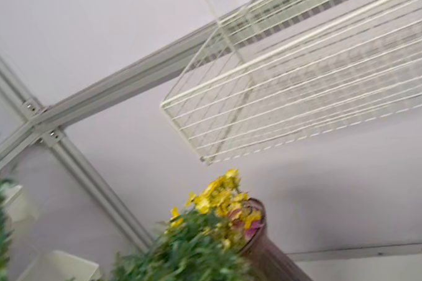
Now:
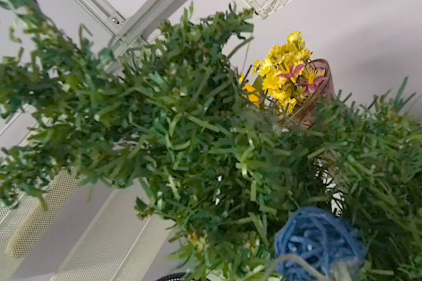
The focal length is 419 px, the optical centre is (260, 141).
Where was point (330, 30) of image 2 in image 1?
[262, 159]
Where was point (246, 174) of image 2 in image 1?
out of view
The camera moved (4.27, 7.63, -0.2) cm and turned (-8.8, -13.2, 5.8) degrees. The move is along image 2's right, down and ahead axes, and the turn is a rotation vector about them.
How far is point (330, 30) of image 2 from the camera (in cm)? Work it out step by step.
Match in image 1: (262, 159)
Lens distortion: small, but non-square pixels can throw off triangulation
Estimated depth ≈ 64.1 cm
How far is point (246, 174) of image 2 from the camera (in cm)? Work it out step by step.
Match in image 1: out of view, so can't triangulate
Estimated depth ≈ 18.8 cm
